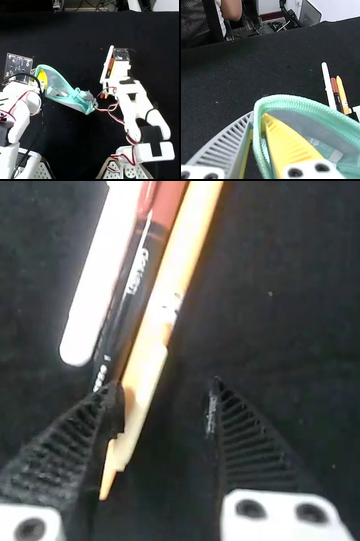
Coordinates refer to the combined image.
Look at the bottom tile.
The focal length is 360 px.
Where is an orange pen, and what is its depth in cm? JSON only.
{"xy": [178, 278], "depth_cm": 12.7}
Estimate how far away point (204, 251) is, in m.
0.13
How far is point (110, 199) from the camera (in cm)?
12.8
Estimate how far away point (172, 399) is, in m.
0.14
